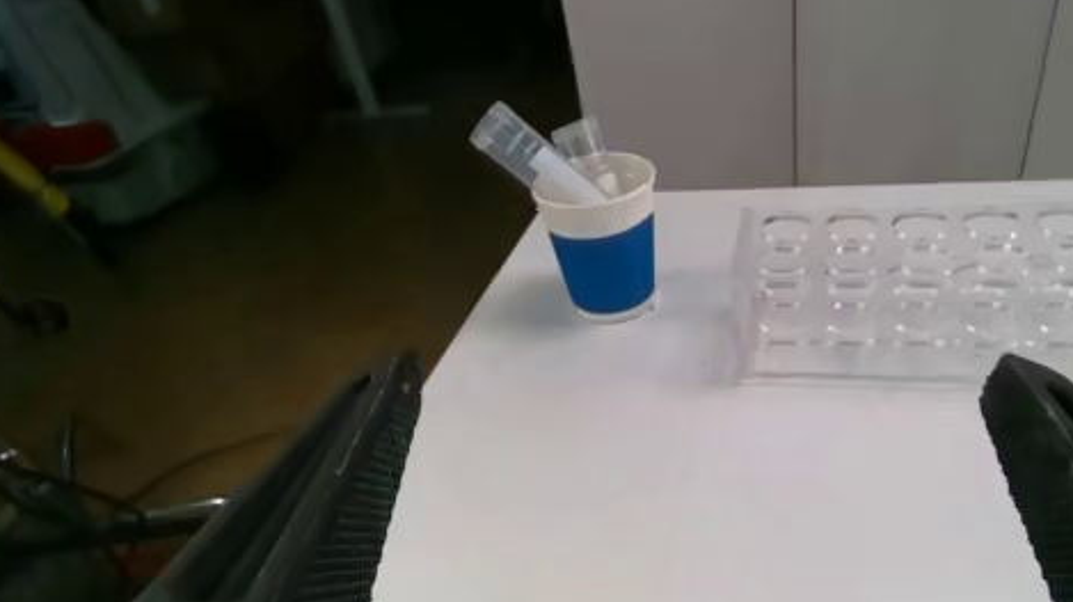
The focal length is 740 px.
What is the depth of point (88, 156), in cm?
291.2
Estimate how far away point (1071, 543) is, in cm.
9.5
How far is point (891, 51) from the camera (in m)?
1.239
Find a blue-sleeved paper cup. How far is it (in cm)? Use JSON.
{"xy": [602, 234], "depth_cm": 45.3}
